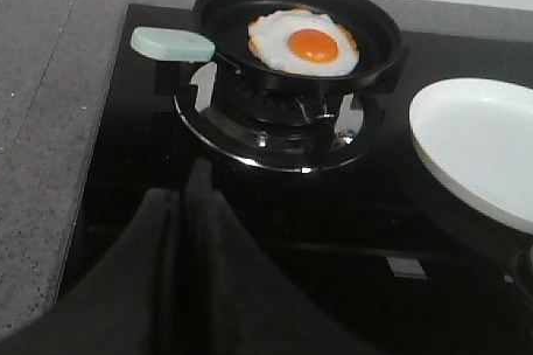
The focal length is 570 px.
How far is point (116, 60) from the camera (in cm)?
54.3
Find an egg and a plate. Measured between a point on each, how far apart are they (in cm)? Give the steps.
Egg: pixel (299, 41), depth ≈ 45.3 cm
Plate: pixel (485, 134), depth ≈ 49.2 cm
Gap across the image ≈ 18.3 cm
Depth gap = 49.2 - 45.3 = 3.9 cm
Distance = sqrt(gap across the image^2 + depth gap^2) = sqrt(18.3^2 + 3.9^2) = 18.7 cm
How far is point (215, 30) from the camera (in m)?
0.478
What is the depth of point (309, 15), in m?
0.491
